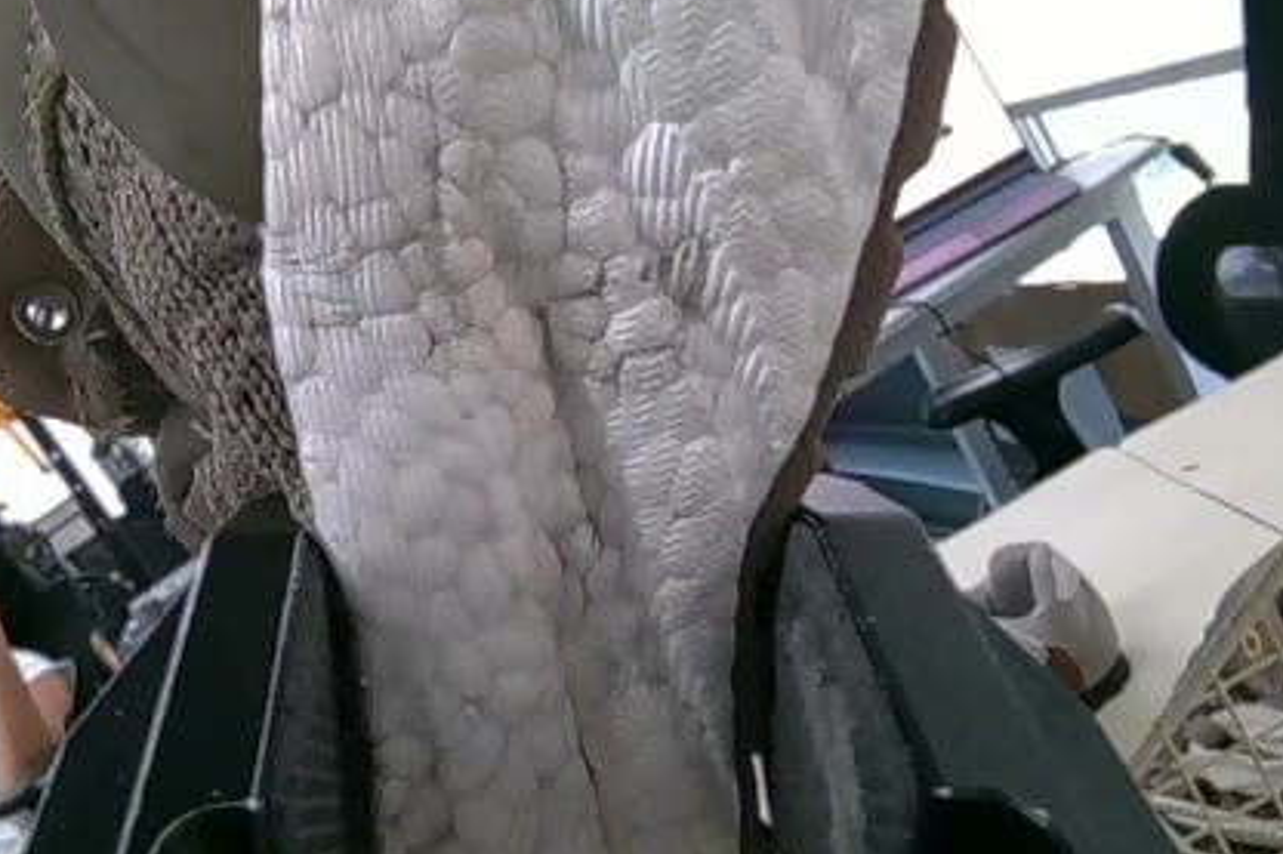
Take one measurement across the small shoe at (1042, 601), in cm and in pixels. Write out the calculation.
True size: about 7.2 cm
Edges: (995, 557), (1124, 680)
Size in pixels = sqrt((1124 - 995)^2 + (680 - 557)^2) = 178 px
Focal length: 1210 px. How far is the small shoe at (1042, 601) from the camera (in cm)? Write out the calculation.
Distance = focal length * true size / size in pixels = 1210 * 7.2 / 178 = 48.9 cm
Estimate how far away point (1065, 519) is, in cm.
65.1
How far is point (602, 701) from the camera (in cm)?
8.7
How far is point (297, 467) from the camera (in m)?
0.090
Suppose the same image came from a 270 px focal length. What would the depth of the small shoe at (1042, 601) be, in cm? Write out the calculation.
Distance = focal length * true size / size in pixels = 270 * 7.2 / 178 = 10.9 cm
